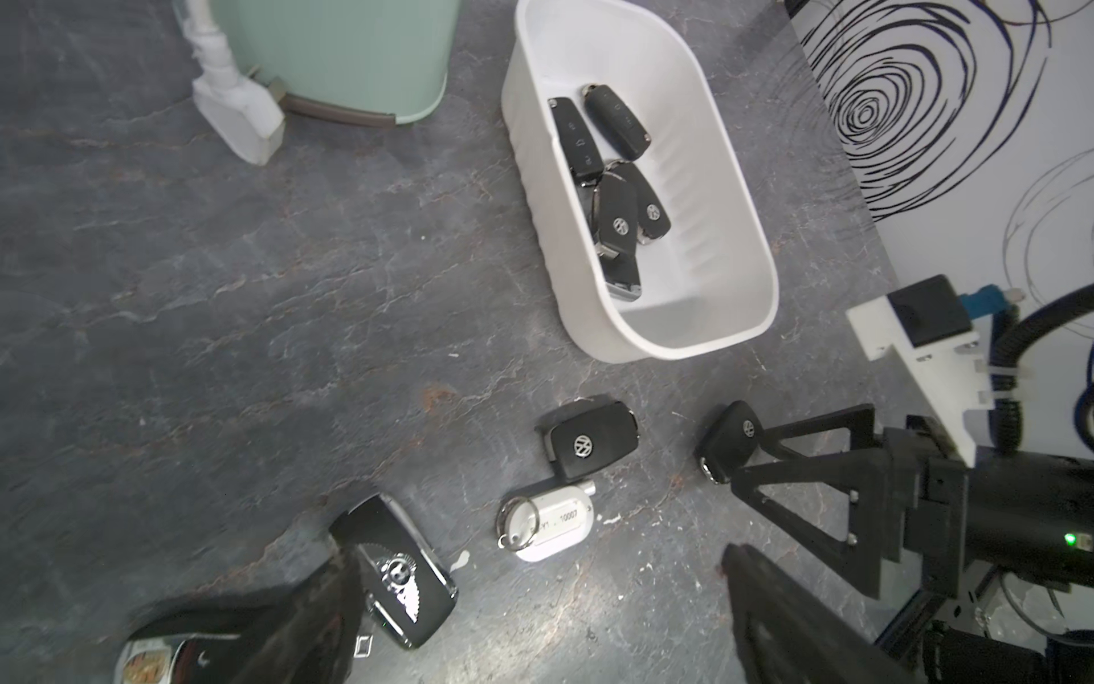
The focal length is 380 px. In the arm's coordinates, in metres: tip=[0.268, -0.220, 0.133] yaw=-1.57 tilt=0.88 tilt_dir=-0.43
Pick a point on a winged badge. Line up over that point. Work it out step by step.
Winged badge: at (400, 577)
Spot straight below the gripper: (435, 517)
Offset right in the picture ~ -0.017 m
Offset up in the picture ~ -0.021 m
Picture right, in the arm's axes = (cos(yaw), sin(yaw)) = (cos(-1.57), sin(-1.57)) = (0.001, -1.000)
Picture up, in the arm's axes = (-sin(yaw), cos(yaw)) = (1.000, 0.001)
Move = offset right * picture right + offset up * picture up = -0.017 * (0.001, -1.000) + (-0.021) * (1.000, 0.001) = (-0.021, 0.017) m
Target = tip + move = (0.268, -0.220) + (-0.021, 0.017) = (0.247, -0.203) m
Distance to move = sqrt((-0.021)**2 + 0.017**2) = 0.027 m
Lined up before moving (within 0.02 m)? 0.027 >= 0.02, so no
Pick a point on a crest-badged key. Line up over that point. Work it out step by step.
Crest-badged key: at (157, 660)
Spot straight below the gripper: (435, 517)
Offset right in the picture ~ -0.099 m
Offset up in the picture ~ -0.040 m
Picture right, in the arm's axes = (cos(yaw), sin(yaw)) = (cos(-1.57), sin(-1.57)) = (0.001, -1.000)
Picture up, in the arm's axes = (-sin(yaw), cos(yaw)) = (1.000, 0.001)
Move = offset right * picture right + offset up * picture up = -0.099 * (0.001, -1.000) + (-0.040) * (1.000, 0.001) = (-0.040, 0.099) m
Target = tip + move = (0.268, -0.220) + (-0.040, 0.099) = (0.228, -0.121) m
Distance to move = sqrt((-0.040)**2 + 0.099**2) = 0.107 m
Lined up before moving (within 0.02 m)? 0.107 >= 0.02, so no
